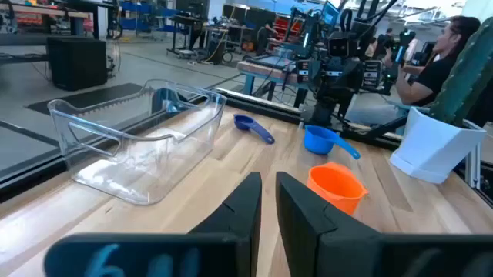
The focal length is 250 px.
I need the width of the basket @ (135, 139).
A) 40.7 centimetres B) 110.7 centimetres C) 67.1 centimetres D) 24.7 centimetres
D
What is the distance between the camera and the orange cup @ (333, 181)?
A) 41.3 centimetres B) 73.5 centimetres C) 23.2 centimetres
A
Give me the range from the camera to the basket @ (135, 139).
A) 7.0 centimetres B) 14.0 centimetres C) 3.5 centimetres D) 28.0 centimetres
D
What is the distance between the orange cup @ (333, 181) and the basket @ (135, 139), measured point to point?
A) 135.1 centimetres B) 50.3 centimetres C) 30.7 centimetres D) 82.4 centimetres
C
